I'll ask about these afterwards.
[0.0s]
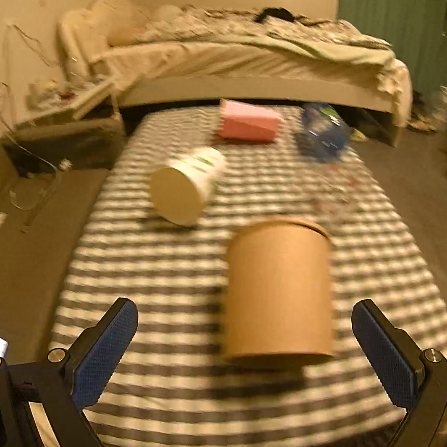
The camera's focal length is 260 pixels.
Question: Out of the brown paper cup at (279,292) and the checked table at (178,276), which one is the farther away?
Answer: the checked table

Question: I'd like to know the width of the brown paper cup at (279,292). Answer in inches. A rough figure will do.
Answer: 3in

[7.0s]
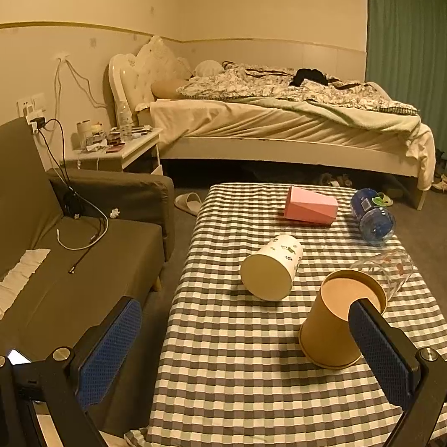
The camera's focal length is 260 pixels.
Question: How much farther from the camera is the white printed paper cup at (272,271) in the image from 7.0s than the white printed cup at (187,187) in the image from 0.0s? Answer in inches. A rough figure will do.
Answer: 3in

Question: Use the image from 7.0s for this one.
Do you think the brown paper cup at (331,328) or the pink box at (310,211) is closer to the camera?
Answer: the brown paper cup

